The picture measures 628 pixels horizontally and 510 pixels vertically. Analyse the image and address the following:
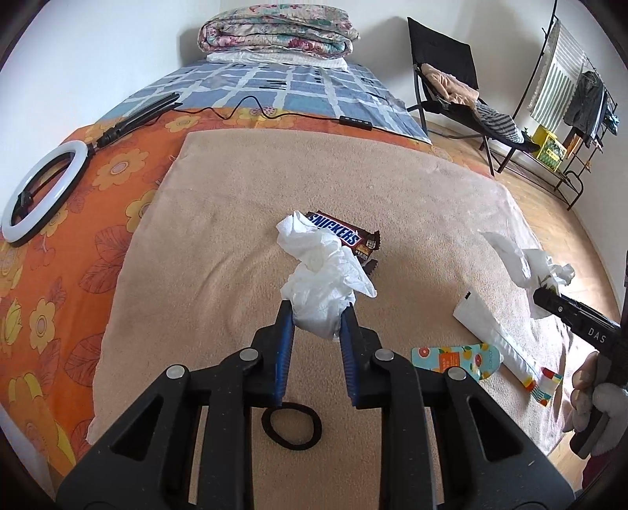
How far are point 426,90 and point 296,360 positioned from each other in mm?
1284

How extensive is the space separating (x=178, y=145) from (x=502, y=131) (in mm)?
1109

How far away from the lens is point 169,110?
0.38 metres

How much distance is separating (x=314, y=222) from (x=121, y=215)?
0.753 ft

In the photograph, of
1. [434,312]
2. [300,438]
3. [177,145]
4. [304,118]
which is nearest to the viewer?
[300,438]

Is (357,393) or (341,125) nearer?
(357,393)

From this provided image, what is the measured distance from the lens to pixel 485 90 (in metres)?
1.13

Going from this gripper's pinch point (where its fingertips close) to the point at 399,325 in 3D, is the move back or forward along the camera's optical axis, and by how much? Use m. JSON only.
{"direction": "forward", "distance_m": 0.060}

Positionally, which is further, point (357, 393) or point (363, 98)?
point (363, 98)

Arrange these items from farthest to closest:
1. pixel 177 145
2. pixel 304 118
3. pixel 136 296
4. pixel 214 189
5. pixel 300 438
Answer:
pixel 304 118, pixel 177 145, pixel 214 189, pixel 136 296, pixel 300 438

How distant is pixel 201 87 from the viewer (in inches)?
21.49

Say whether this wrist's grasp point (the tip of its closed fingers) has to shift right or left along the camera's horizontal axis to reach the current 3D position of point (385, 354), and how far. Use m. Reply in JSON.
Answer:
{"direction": "right", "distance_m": 0.024}

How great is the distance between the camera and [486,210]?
1.095 feet

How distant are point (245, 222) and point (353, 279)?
13.9 centimetres

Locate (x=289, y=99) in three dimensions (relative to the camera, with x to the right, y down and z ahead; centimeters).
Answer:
(-6.6, -37.8, 53.1)

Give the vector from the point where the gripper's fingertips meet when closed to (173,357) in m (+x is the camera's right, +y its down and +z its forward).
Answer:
(-0.103, 0.045, 0.011)

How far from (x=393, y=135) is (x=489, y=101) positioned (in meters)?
1.58

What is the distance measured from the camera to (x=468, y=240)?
0.28 meters

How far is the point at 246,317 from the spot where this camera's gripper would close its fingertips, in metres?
0.07

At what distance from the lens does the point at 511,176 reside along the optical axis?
1.31 metres

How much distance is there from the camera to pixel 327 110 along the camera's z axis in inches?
20.15

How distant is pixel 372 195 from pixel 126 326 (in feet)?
0.96

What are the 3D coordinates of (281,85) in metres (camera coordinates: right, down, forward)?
(-0.101, -0.490, 0.608)

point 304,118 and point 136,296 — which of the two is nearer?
point 136,296

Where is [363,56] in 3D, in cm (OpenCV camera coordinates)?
(31.1, -122.5, 116.9)

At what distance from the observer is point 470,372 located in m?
0.16

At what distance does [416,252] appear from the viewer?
0.797 ft
